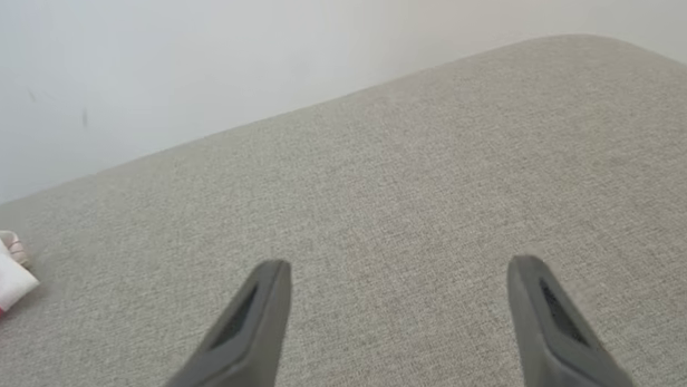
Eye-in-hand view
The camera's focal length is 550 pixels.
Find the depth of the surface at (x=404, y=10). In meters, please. ~0.602 m.
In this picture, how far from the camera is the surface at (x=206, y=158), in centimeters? ~39.9 cm.
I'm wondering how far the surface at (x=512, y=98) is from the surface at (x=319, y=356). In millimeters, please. ~235 mm.
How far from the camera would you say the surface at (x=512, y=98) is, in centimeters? ~36.5 cm.
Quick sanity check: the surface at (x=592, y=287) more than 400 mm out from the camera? No.
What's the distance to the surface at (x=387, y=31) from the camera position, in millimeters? ~608 mm.
